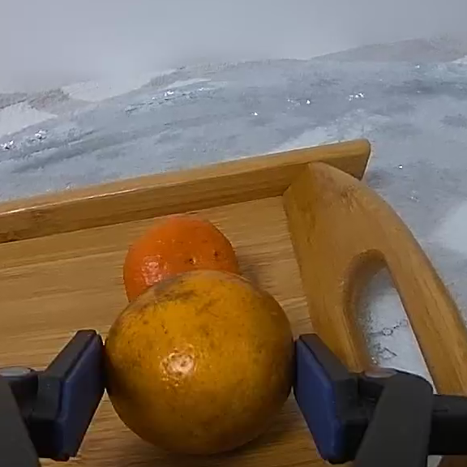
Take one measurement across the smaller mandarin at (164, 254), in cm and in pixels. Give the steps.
True size ~ 3.7 cm
Edge pixels: (122, 266), (227, 239)
Size in the image = sqrt((227 - 122)**2 + (266 - 239)**2) = 108 px
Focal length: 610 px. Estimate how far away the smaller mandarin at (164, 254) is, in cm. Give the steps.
Distance = focal length * true size / size in the image = 610 * 3.7 / 108 = 20.9 cm
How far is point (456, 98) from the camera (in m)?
0.36
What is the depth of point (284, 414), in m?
0.17
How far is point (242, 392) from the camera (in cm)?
12.5
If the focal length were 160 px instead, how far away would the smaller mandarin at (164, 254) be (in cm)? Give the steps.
Distance = focal length * true size / size in the image = 160 * 3.7 / 108 = 5.5 cm
